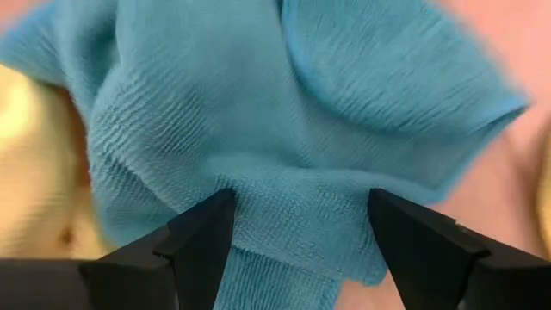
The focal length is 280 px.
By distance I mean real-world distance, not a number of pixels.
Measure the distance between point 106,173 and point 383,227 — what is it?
0.330 feet

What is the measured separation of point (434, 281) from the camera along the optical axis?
70 mm

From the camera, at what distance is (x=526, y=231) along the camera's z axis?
11.2 centimetres

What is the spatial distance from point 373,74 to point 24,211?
0.495 ft

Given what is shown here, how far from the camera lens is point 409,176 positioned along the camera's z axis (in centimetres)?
11.4

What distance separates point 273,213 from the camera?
106 millimetres

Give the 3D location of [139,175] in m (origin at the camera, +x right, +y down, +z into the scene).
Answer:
(-0.050, 0.006, 0.100)

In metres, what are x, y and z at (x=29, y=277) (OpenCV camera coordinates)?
(-0.032, 0.015, 0.035)

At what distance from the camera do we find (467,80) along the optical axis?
10.4 centimetres

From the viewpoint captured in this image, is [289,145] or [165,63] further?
[289,145]

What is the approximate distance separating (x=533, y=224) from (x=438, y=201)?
0.128 ft

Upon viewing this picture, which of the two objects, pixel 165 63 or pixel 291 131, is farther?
pixel 291 131

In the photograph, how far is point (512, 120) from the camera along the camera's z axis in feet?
0.353

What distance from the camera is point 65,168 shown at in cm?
11.9

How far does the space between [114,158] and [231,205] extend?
45mm

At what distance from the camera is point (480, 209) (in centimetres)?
11.3

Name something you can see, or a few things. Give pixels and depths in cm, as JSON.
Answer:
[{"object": "turquoise towel", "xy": [284, 129], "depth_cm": 11.4}]
